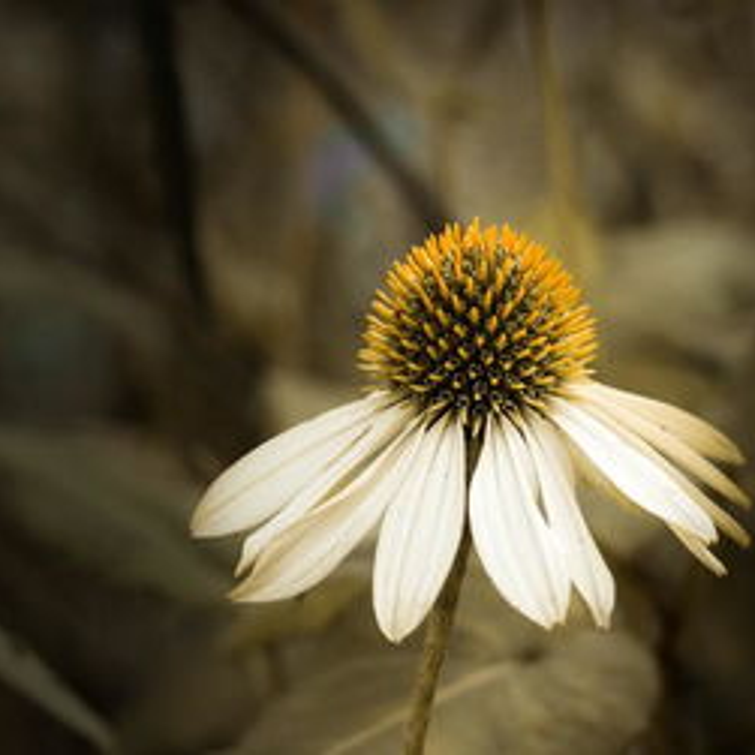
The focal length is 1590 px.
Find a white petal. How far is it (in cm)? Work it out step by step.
Pixel: (422, 533)
Opposite edges: (389, 639), (455, 425)
Span in the image = sqrt((455 - 389)**2 + (639 - 425)**2) = 224 px
Physical span ~ 2.8 cm
Distance = focal length * physical span / span in the image = 1590 * 2.8 / 224 = 19.9 cm
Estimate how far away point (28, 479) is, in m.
0.34
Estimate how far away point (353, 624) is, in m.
0.28
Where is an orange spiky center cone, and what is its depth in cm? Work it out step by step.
Pixel: (476, 326)
Opposite edges: (365, 332), (591, 320)
Span in the image = sqrt((591 - 365)**2 + (332 - 320)**2) = 226 px
Physical span ~ 3.3 cm
Distance = focal length * physical span / span in the image = 1590 * 3.3 / 226 = 23.2 cm
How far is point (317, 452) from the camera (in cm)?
22.0
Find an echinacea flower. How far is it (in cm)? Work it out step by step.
Pixel: (488, 419)
Opposite edges: (194, 515), (699, 419)
Span in the image = sqrt((699 - 194)**2 + (515 - 419)**2) = 514 px
Physical span ~ 7.0 cm
Distance = focal length * physical span / span in the image = 1590 * 7.0 / 514 = 21.7 cm
